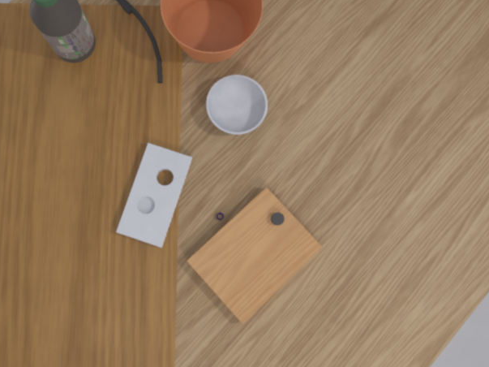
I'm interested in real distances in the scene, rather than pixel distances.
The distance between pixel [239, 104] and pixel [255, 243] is 0.19 meters.
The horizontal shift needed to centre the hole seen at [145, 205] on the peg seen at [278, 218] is 0.18 meters.
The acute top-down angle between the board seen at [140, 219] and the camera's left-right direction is 72°.
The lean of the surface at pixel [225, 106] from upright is 90°.
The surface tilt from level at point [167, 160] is 0°.
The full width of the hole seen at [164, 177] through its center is 0.02 meters.
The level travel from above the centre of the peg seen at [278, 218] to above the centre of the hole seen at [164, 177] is 0.16 meters.
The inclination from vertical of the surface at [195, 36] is 90°.
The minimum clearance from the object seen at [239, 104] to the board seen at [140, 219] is 0.05 meters.
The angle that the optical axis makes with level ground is 81°.
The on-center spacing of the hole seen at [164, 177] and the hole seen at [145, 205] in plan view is 0.05 meters.
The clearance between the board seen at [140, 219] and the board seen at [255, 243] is 0.04 meters.
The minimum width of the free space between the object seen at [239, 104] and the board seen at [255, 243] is 0.08 meters.
